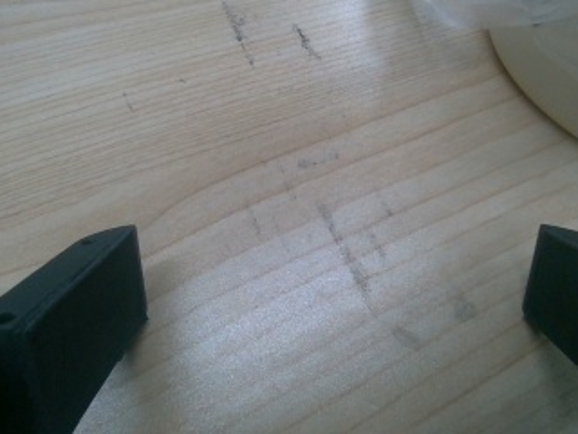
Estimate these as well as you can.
The depth of point x=156, y=310 is eleven centimetres.
Comparing how far point x=369, y=232 and point x=372, y=53 are from the camera, the farther is point x=372, y=53.
The camera depth at point x=353, y=405 is eleven centimetres.
